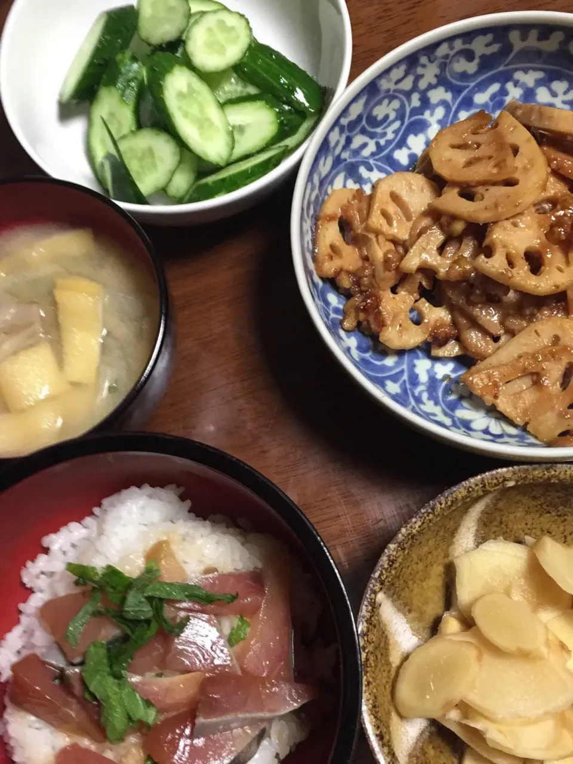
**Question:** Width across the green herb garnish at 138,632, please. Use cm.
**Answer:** 5.9 cm.

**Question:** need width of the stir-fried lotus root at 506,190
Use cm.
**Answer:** 4.3 cm.

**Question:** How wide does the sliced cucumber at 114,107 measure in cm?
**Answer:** 2.0 cm.

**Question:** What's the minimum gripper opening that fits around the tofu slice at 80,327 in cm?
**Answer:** 1.7 cm.

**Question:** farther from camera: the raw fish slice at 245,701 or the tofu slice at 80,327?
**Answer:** The tofu slice.

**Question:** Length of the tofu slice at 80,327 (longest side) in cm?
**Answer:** 4.2 cm.

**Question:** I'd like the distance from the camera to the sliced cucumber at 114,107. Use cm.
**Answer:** 43.8 cm.

